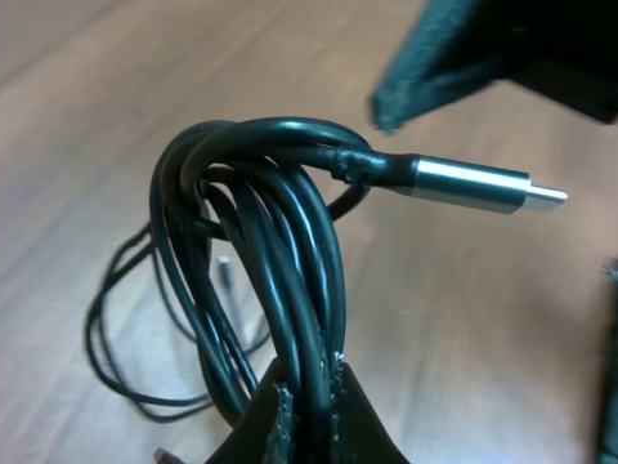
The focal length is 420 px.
Tell me the depth offset from the point at (97,404) to the point at (112,242).
A: 2.5 inches
B: 1.2 inches
A: 2.5 inches
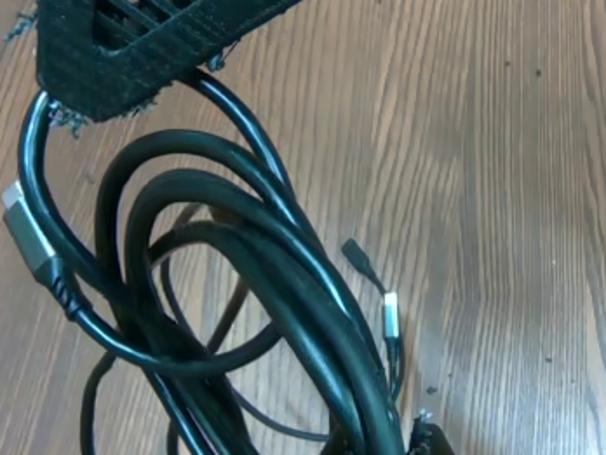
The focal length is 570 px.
Tell me the depth offset from the point at (140,246) to the point at (26,450).
A: 7.6 inches
B: 11.6 inches
C: 26.8 inches
D: 17.6 inches
B: 11.6 inches
